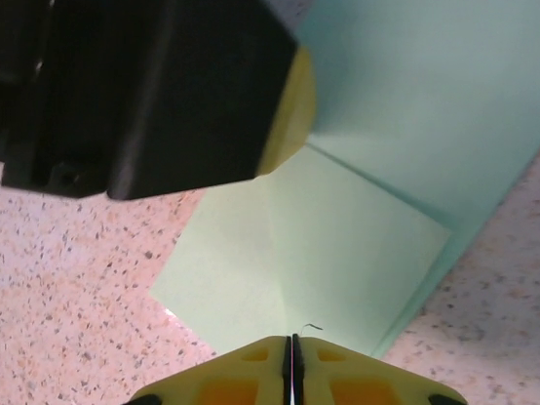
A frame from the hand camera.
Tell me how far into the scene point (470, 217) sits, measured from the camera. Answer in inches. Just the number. 4.9
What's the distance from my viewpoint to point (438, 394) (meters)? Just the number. 0.060
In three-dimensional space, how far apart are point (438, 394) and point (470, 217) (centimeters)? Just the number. 8.1
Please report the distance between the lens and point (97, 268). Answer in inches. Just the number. 7.3
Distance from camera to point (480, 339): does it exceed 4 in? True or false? True.
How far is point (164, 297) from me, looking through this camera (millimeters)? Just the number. 170
